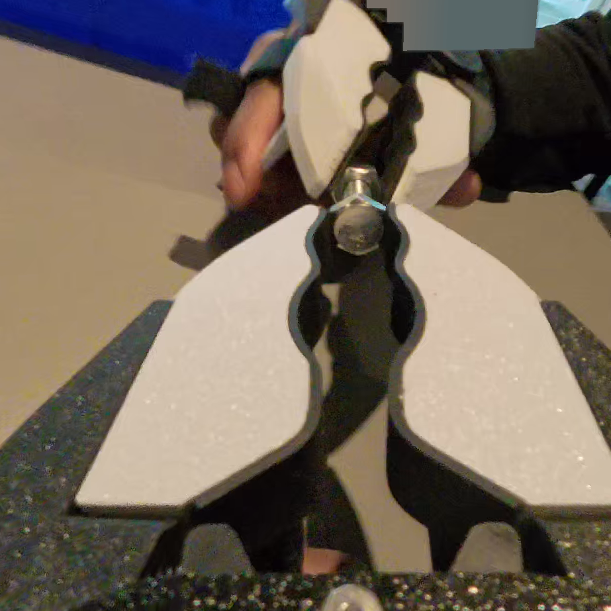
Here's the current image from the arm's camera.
1. does point (x=502, y=469) sit further than 3.4in away from the lens
No.
2. Between point (x=200, y=485) and point (x=591, y=106), which is further from where the shot was taken?
point (x=591, y=106)
3. How far does point (x=512, y=335) lie from the point of view of this shot, in inches? Leave out the unit.
3.4
4. So how far is point (x=512, y=335) from point (x=502, y=469), in inches? Leave out the unit.
1.1
